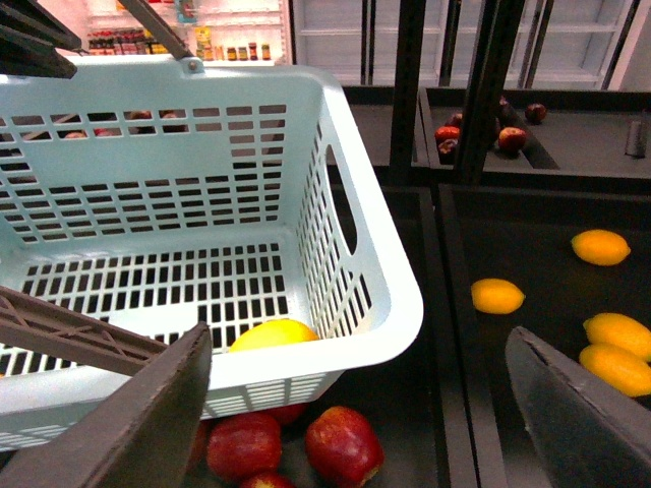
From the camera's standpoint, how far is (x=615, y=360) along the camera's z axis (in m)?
0.523

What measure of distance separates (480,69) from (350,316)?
2.230 feet

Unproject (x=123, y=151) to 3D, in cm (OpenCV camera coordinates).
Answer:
(-18.9, -9.1, 37.7)

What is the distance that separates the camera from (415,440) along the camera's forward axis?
481 millimetres

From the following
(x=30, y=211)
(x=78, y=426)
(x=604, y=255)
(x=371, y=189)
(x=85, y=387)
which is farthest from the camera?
(x=604, y=255)

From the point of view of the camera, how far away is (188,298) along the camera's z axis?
16.69 inches

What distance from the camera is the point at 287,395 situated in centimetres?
34.3

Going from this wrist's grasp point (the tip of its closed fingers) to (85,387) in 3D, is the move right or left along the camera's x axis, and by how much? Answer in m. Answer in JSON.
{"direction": "left", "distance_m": 0.106}

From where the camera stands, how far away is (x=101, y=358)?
0.501 ft

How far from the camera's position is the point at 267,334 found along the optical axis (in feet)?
1.118

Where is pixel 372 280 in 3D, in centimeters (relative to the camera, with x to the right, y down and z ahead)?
(2.8, 1.9, 24.2)

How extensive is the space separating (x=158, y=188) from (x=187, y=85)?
4.51 inches

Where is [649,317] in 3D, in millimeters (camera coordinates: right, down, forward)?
(515, 110, 638)

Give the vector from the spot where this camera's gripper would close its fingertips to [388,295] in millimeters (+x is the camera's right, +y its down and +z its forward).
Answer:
(26, 2, 118)

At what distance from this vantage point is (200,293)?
429mm

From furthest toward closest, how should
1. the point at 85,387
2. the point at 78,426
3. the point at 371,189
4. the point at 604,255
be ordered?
the point at 604,255
the point at 371,189
the point at 85,387
the point at 78,426

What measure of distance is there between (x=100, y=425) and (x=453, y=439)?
436 mm

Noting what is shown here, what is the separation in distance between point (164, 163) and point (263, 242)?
0.459 ft

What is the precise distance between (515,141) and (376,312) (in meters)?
1.105

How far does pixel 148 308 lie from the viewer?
0.405 metres

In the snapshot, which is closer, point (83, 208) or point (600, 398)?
point (600, 398)

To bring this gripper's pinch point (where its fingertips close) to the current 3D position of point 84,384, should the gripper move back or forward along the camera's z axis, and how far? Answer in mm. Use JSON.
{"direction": "forward", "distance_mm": 66}

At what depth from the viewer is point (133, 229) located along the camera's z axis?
0.450 meters

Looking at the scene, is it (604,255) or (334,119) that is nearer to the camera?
(334,119)

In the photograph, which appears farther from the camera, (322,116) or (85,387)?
(322,116)

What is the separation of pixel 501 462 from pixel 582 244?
797 mm

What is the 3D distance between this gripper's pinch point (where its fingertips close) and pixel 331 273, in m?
0.227
